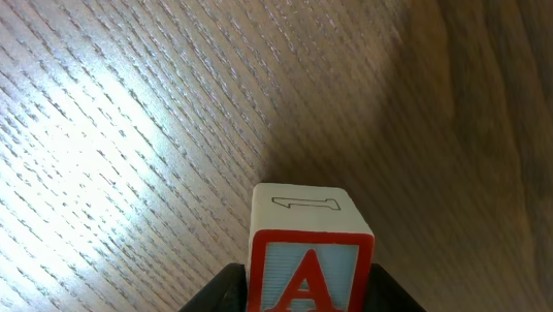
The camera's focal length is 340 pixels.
- What's the camera's distance to the spot at pixel (x=543, y=133) in inches? Tell me briefly.
- That's 4.3 inches.
- What distance is the spot at pixel (x=132, y=219) from the camera at in inches? Tell me briefly.
- It's 4.2 inches away.
- Roughly how much farther back than the spot at pixel (x=326, y=27) is the spot at pixel (x=512, y=286) in inches? Tell me briefly.
- 1.2 inches behind.
- Find the depth of the spot at pixel (x=394, y=257). Measure in inches. Tell me briefly.
- The camera is 4.6 inches from the spot at pixel (x=394, y=257).
- dist the spot at pixel (x=405, y=95) to the spot at pixel (x=512, y=286) in inches? Tell me briefly.
- It comes to 3.6 inches.
- 6 inches — is the spot at pixel (x=405, y=95) closer than that to the camera? Return a boolean.
- True
- How far does the camera sit from the spot at pixel (x=187, y=178) in inches? Tell me briefly.
- 4.1 inches from the camera.
